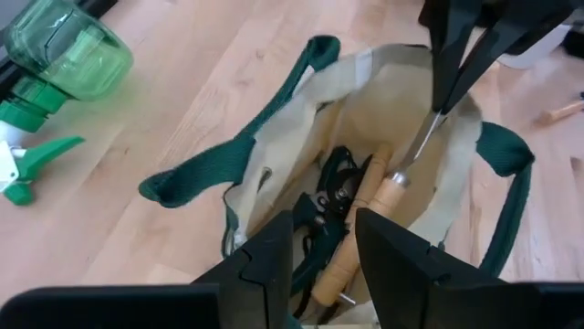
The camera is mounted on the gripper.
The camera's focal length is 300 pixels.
[request] Looking at the picture, would you say the pale wooden handle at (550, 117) is left or right of the bag at (356, 118)?
[reply] right
[request] If the gripper wants to steer clear of the bottle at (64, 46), which way should it move laterally?
[reply] right
[request] Benchmarked against the pale wooden handle, is the bottle farther or closer from the viewer's standpoint?
[reply] closer
[request] Would the fingertips stop short of being level with the bag at (356, 118) if the gripper moved 40 centimeters the way it points?
[reply] No.
